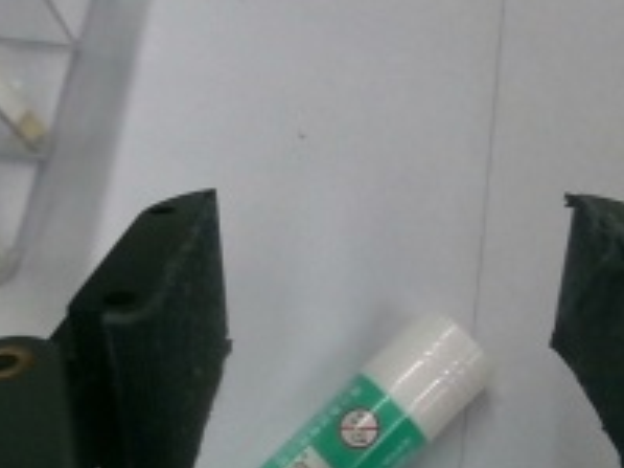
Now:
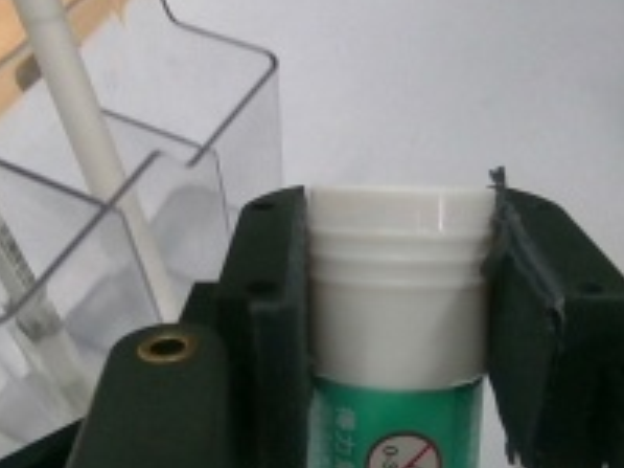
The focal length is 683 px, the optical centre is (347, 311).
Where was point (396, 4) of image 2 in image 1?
out of view
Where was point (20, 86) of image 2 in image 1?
out of view
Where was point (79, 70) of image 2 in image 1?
out of view
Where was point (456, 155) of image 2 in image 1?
out of view
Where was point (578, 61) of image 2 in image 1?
out of view
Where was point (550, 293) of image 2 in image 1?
on the gripper
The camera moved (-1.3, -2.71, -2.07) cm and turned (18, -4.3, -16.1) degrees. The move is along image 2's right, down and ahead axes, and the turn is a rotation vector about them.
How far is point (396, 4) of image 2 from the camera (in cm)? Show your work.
Same point in image 1: out of view, so can't triangulate
Depth ≈ 38.8 cm
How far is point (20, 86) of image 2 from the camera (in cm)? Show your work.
Same point in image 1: out of view, so can't triangulate
Depth ≈ 20.1 cm
